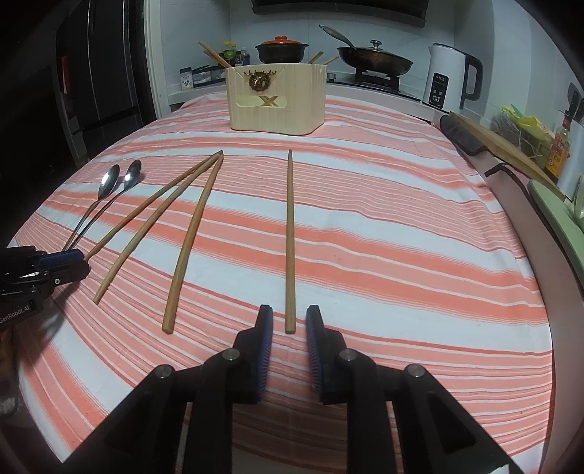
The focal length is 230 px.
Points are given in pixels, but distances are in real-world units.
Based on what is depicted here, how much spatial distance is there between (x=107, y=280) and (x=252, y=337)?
14.2 centimetres

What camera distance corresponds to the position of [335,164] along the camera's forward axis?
0.834 feet

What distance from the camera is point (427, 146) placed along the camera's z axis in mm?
321

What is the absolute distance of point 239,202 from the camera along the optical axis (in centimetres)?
20.2

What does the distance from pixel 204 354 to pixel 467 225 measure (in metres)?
0.258

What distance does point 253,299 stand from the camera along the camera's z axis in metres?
0.135

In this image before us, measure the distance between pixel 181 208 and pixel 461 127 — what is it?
0.531 metres

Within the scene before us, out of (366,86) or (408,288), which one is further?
(366,86)

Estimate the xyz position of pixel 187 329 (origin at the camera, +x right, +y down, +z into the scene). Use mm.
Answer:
(-61, 47, 119)

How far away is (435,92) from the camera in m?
0.440

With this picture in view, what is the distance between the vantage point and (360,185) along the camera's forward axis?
0.222 meters

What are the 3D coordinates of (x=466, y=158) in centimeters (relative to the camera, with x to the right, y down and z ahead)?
(34.2, -17.9, 30.0)

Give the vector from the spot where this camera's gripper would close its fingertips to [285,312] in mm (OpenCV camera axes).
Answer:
(-3, -1, 0)

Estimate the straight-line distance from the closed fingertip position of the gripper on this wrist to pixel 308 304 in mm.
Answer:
13

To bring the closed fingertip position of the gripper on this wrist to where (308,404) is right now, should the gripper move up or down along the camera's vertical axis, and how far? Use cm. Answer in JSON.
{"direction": "down", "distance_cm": 4.0}

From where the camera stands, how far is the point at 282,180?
0.747ft

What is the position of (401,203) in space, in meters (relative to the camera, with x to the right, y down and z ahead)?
(0.114, -0.049, 0.201)

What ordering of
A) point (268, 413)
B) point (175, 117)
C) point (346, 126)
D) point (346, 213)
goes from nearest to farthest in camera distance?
point (268, 413) < point (346, 213) < point (346, 126) < point (175, 117)

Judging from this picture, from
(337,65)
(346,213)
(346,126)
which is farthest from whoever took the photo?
(337,65)

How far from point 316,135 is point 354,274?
0.275 meters

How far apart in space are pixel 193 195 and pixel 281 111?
0.211m

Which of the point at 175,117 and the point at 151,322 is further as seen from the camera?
the point at 175,117

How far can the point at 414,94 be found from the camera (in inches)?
32.87

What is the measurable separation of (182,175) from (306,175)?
0.494 feet

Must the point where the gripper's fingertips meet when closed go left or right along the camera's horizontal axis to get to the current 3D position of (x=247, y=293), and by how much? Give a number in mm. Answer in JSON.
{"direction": "left", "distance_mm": 27}

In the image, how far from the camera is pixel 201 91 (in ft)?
2.152

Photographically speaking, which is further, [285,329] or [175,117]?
[175,117]
